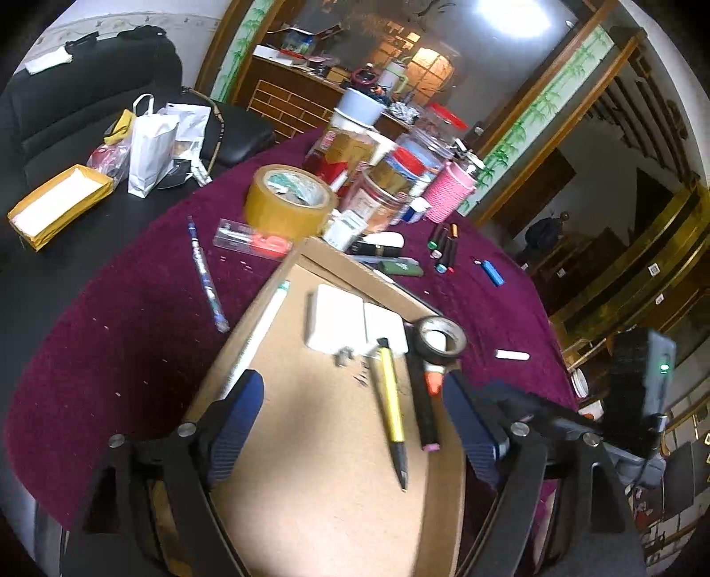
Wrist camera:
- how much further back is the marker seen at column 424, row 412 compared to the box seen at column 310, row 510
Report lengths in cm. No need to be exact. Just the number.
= 10
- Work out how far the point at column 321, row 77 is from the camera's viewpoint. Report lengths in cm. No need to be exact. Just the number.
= 99
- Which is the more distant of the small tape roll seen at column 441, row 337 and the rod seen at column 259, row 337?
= small tape roll
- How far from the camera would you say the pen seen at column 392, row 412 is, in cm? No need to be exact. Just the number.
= 22
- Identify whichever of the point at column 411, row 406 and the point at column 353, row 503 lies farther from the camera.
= point at column 411, row 406
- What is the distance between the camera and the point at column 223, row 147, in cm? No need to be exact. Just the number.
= 86
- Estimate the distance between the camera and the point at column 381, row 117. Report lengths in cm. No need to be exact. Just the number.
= 102
